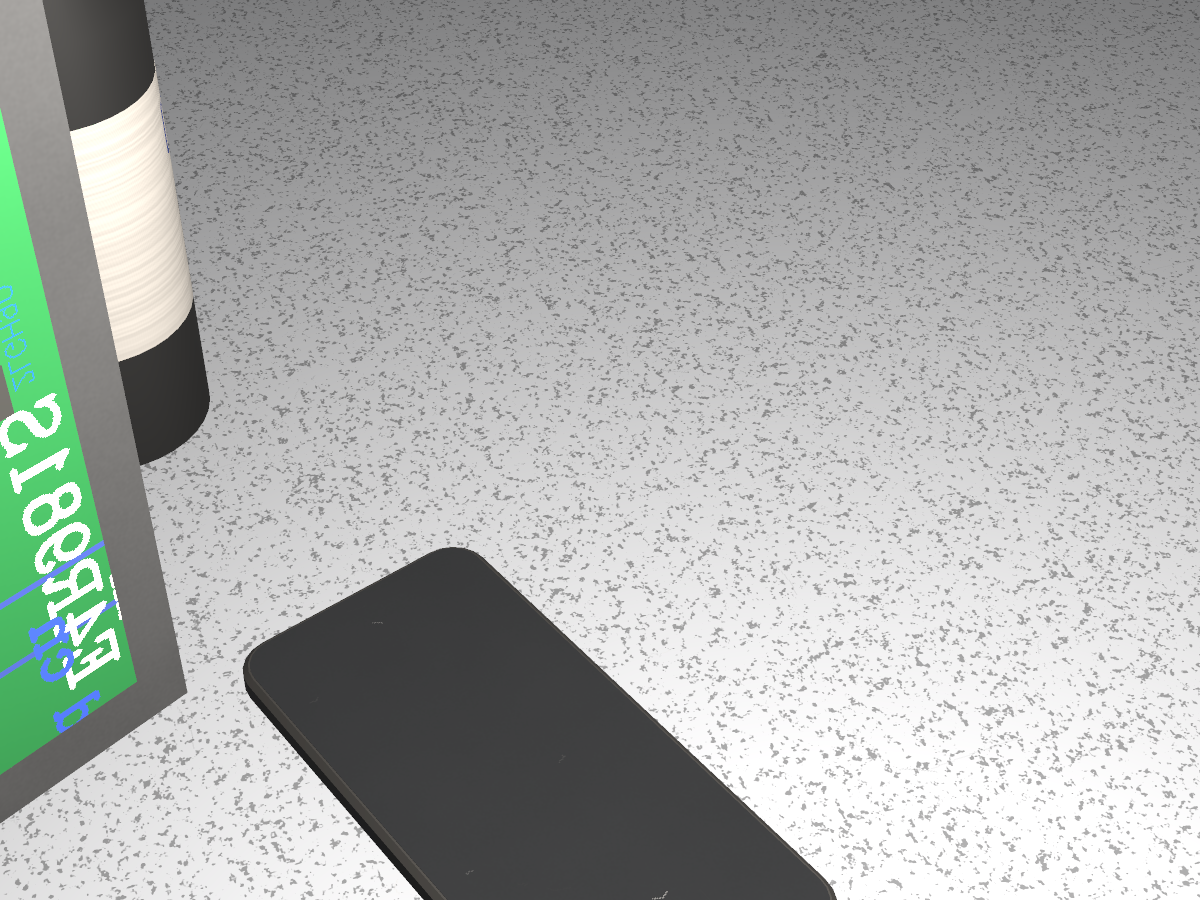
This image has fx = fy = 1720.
The camera is separated from the point at 102,399 by 25.1 centimeters.
From the viewpoint of this photo, the point at 125,373 is 48.9 centimeters away.
The segment joining the point at 815,290 and the point at 102,399 has a length of 36.9 centimeters.
Of the point at 545,847 and the point at 1083,212, the one farther from the camera is the point at 1083,212.
The point at 1173,839 lies at roughly 42.1 centimeters from the camera.
The real-world distance between the point at 1083,212 and the point at 1173,839 is approximately 27.6 centimeters.
Relative to the camera, the point at 92,734 sits at a depth of 28.5 centimeters.
From the lens, the point at 815,290 is about 58.6 centimeters away.
